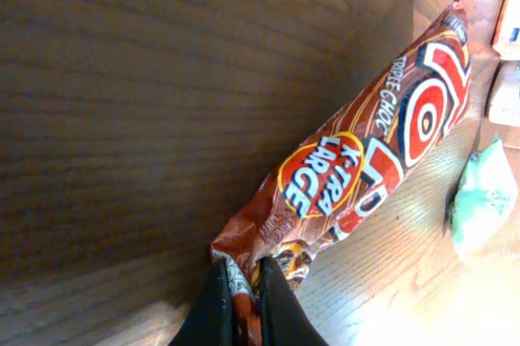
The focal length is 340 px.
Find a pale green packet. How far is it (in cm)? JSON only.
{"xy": [485, 199], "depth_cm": 31.7}
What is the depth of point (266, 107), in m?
0.101
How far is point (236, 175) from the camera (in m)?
0.100
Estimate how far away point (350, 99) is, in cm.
13.6
